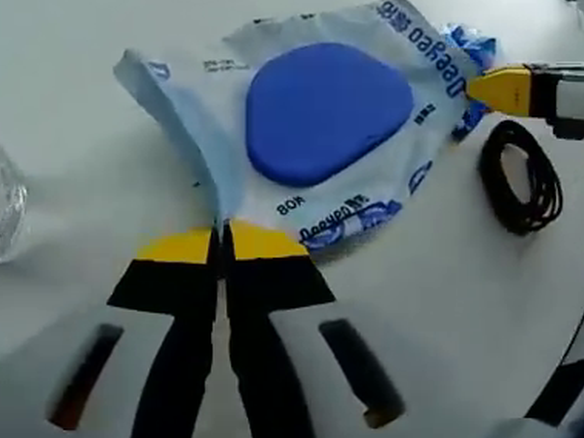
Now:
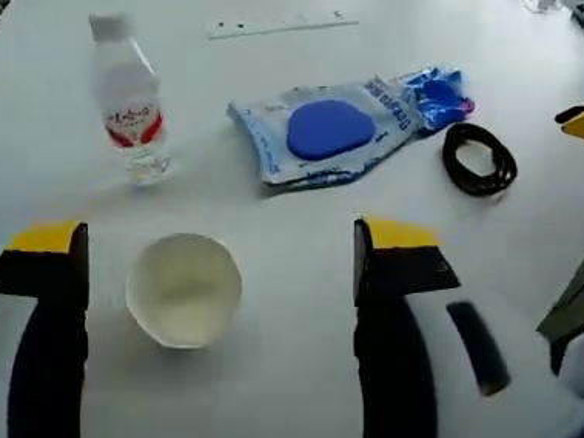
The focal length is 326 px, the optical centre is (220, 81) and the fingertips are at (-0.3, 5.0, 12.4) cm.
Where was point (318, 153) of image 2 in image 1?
[308, 169]
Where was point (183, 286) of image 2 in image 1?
out of view
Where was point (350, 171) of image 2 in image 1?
[385, 203]
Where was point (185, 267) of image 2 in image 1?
out of view
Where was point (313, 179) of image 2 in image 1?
[316, 240]
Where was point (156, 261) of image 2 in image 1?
out of view
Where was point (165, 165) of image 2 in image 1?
[10, 231]
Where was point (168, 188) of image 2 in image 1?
[37, 265]
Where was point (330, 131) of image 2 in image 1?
[328, 115]
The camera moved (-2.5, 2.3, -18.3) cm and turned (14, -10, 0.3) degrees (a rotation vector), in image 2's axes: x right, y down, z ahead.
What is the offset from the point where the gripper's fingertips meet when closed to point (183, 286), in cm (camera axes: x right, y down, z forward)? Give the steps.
Match in image 1: out of view, so can't triangulate
Estimated depth ≈ 18.3 cm
Right of the camera ≈ -2.5 cm
Down from the camera ≈ 13.6 cm
Offset = (right, down, depth) - fingertips = (-2.5, 13.6, 18.3) - (-0.3, 5.0, 12.4) = (-2.2, 8.6, 5.9) cm
Between the fingers? no
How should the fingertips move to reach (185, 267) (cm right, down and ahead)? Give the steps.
Match in image 1: out of view, so can't triangulate
Estimated depth ≈ 18.0 cm
Right of the camera ≈ -2.2 cm
Down from the camera ≈ 11.7 cm
Offset = (right, down, depth) - fingertips = (-2.2, 11.7, 18.0) - (-0.3, 5.0, 12.4) = (-1.9, 6.7, 5.6) cm
Between the fingers? no
